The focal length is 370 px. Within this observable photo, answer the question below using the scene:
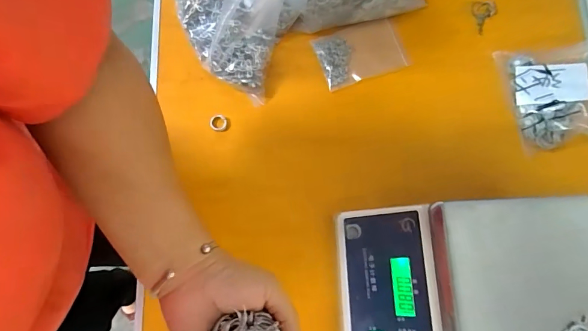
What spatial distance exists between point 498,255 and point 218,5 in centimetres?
43.5

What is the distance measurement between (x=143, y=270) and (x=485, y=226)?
29.7 cm

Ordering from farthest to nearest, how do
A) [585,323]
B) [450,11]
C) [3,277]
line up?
1. [450,11]
2. [585,323]
3. [3,277]

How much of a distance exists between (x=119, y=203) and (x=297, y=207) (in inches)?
9.88

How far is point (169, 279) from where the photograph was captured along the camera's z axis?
0.848 ft

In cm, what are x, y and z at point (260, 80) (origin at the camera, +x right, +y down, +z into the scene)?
(-4.4, -11.1, 48.3)

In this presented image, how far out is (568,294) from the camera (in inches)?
12.79

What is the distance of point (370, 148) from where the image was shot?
0.483 metres

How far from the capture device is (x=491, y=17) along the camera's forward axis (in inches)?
19.77

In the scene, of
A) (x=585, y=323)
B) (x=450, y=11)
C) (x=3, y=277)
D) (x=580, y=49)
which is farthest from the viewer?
(x=450, y=11)

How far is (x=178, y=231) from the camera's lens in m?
0.265

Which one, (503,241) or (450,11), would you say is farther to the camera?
(450,11)

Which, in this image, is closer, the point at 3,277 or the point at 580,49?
the point at 3,277

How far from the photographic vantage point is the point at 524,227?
0.335m

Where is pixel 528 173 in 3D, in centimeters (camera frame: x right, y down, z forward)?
(28.9, 0.9, 45.2)

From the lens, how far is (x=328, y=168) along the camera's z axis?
0.482 metres

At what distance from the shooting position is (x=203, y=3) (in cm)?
48.1

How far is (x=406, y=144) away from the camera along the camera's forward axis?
1.578ft

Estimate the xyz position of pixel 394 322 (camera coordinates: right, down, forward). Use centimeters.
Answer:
(10.2, 16.0, 37.5)

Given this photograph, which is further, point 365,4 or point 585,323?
point 365,4

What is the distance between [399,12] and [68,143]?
435mm

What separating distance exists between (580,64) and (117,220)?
20.67 inches

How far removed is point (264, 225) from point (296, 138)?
122 millimetres
